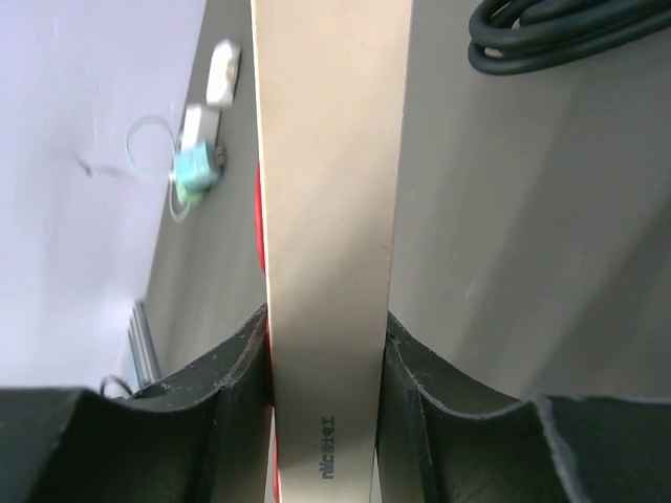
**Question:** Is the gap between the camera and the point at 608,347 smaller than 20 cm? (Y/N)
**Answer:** Y

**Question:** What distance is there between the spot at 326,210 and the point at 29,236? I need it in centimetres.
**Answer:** 78.6 cm

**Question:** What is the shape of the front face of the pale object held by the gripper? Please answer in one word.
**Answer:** Rectangular.

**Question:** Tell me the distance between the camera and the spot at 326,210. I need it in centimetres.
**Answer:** 8.4 cm.

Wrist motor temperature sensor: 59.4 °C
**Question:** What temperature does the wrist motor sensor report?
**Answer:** 59.4 °C.

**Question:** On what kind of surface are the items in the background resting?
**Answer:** A plain grey surface.

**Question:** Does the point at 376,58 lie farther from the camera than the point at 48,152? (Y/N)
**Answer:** N

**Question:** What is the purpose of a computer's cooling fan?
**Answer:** A cooling fan moves air through the computer to carry heat away from its components.

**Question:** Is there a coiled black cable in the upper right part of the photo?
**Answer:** Yes, a coiled black cable is visible there.

